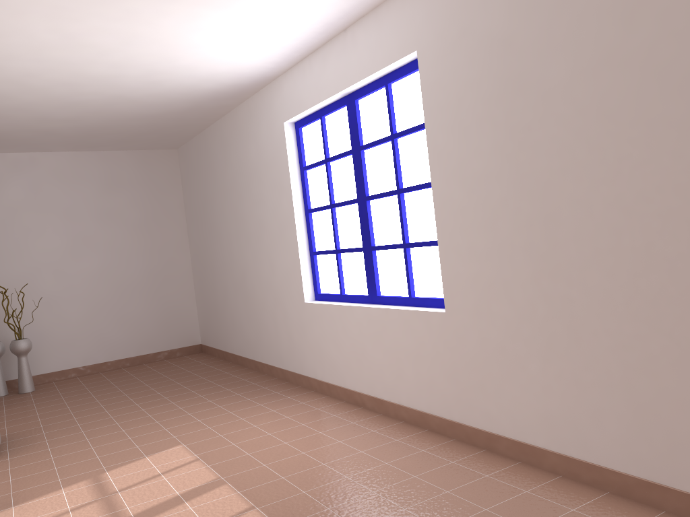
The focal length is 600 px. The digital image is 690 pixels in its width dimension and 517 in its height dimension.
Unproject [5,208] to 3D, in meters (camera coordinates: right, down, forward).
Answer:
(-3.60, -0.53, 6.33)

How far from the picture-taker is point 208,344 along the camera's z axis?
7.09 m

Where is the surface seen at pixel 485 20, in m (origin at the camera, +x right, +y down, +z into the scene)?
(0.65, -1.11, 2.78)

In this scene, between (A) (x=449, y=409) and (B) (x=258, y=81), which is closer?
(A) (x=449, y=409)

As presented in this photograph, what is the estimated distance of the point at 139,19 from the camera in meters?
3.27

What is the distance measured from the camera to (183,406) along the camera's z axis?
15.6 ft

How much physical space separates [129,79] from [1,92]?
91 centimetres

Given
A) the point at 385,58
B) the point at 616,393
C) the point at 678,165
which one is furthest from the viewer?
the point at 385,58

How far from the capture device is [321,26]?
3703mm

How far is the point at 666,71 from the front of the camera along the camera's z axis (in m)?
2.09

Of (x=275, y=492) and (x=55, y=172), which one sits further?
(x=55, y=172)

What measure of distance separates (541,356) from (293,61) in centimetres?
278

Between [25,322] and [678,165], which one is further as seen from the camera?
[25,322]

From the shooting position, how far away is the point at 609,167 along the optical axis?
7.63 feet

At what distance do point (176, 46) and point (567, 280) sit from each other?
2.75m

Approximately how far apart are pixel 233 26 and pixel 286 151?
4.31 ft

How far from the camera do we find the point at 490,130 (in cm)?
283

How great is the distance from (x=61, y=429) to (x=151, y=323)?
2.66 metres

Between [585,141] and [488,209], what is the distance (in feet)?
2.02

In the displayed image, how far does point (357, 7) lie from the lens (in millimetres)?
3457

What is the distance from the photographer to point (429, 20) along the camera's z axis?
3116mm

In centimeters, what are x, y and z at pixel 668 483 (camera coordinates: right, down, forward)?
(123, 85, 226)

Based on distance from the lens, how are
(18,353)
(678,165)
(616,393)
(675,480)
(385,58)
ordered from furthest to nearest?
1. (18,353)
2. (385,58)
3. (616,393)
4. (675,480)
5. (678,165)
